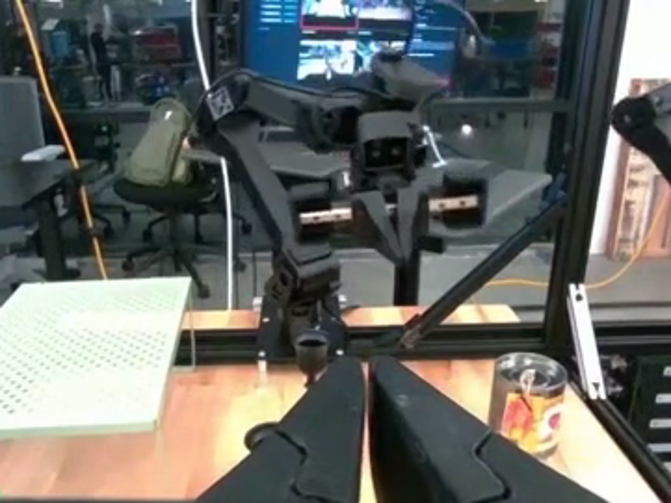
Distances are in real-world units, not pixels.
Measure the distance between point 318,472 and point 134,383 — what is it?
0.509 meters

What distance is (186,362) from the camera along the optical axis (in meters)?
0.829

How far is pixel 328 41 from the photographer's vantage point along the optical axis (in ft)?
4.535

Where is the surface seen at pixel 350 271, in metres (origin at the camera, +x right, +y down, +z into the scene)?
(0.080, 0.119, 3.444)

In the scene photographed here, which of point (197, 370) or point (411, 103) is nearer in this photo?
point (411, 103)

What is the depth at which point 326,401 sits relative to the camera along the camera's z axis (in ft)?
0.272

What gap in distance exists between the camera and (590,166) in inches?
29.86

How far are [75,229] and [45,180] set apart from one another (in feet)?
3.753

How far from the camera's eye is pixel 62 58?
3418 millimetres

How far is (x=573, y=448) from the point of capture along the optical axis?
26.21 inches

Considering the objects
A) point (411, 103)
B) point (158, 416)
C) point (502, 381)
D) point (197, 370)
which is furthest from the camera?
point (197, 370)

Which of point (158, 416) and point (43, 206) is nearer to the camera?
point (158, 416)

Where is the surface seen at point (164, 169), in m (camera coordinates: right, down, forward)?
(-0.860, -0.408, 2.995)

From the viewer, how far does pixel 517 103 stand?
3593 mm

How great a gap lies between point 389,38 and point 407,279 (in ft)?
2.400

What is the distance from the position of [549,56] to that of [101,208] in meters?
2.768

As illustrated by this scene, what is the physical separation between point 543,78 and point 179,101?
211.7cm

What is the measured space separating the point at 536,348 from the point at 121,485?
57.4 cm

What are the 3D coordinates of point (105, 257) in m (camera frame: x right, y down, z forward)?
(-1.323, 0.033, 3.384)

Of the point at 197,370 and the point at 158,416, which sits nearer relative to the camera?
the point at 158,416

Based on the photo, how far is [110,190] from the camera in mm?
3139

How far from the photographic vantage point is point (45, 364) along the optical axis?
1.839 feet

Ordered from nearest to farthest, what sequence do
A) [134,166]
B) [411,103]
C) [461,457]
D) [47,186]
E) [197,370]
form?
1. [461,457]
2. [411,103]
3. [197,370]
4. [47,186]
5. [134,166]
